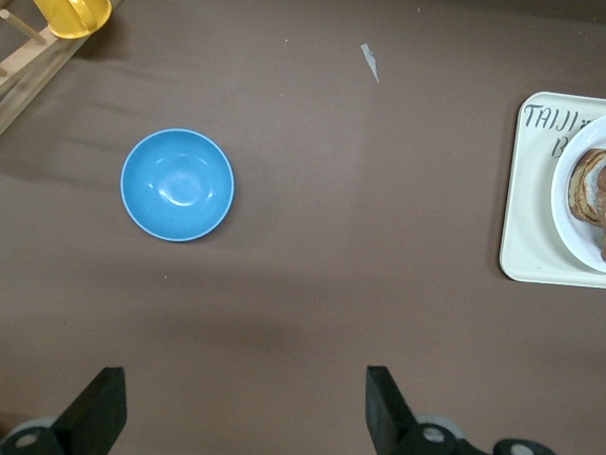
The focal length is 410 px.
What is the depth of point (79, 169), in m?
0.53
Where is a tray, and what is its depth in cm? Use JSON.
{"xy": [534, 255], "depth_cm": 58.1}
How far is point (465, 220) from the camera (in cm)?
57.3
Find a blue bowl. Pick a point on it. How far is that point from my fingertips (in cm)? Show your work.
Where the fingertips would meet: pixel (247, 374), depth ~ 16.4 cm
Blue bowl: pixel (177, 183), depth ~ 52.7 cm
Forward = object depth - fingertip depth = 52.7 - 16.4 = 36.3 cm
Right of the fingertips ~ -11.3 cm
Down from the fingertips ~ -11.0 cm
Total distance = sqrt(forward**2 + right**2 + down**2) = sqrt(36.3**2 + (-11.3)**2 + (-11.0)**2) = 39.6 cm
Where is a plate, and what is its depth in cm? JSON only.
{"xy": [581, 237], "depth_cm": 58.4}
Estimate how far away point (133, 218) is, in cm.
49.0
